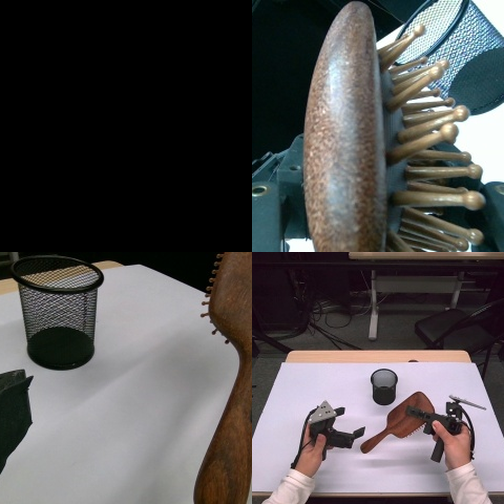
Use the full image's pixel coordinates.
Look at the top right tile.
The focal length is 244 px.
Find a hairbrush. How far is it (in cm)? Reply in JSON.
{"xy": [346, 146], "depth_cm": 5.4}
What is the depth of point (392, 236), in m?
0.065
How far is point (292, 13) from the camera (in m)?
1.409
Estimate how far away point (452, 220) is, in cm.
7.6
